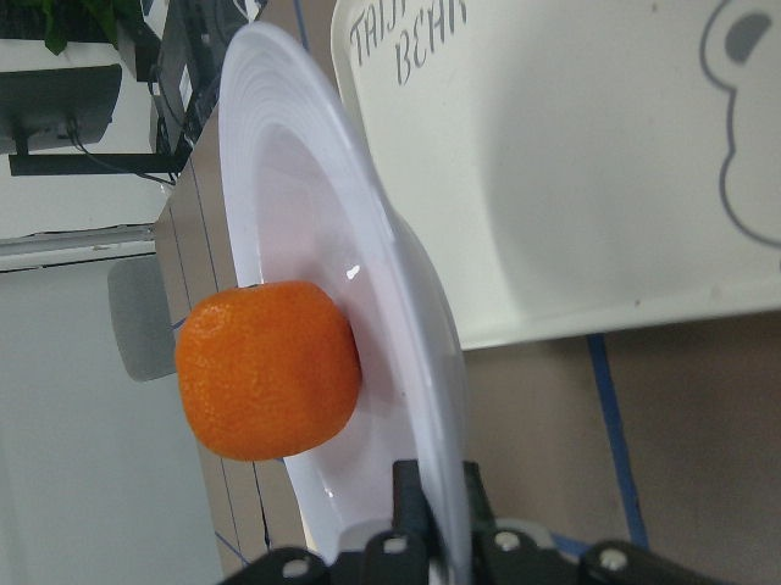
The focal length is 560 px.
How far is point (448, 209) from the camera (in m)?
0.36
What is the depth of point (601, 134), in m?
0.25
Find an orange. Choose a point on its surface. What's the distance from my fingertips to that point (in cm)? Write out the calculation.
Where the fingertips would meet: at (435, 500), depth ≈ 16.0 cm
Orange: at (269, 384), depth ≈ 19.0 cm
Ahead = object depth − fingertip depth = 19.0 − 16.0 = 3.0 cm
Right of the fingertips ≈ -5.4 cm
Down from the fingertips ≈ -2.8 cm
Total distance = √(ahead² + right² + down²) = √(3.0² + (-5.4)² + (-2.8)²) = 6.8 cm
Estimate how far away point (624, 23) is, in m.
0.24
